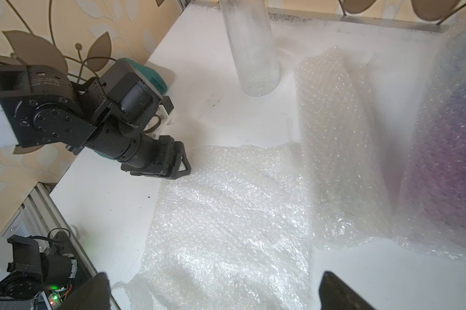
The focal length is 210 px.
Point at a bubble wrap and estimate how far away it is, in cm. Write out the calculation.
Pixel: (221, 278)
Opposite edges: (145, 248), (308, 252)
Span in the image = √((308 − 145)² + (252 − 248)²) = 163 px
Physical span ≈ 29.5 cm
Depth = focal length × physical span ÷ span in the image = 210 × 29.5 ÷ 163 = 38.0 cm
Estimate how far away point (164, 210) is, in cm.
43.2
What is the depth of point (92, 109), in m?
0.265
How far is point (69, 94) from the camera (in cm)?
24.5
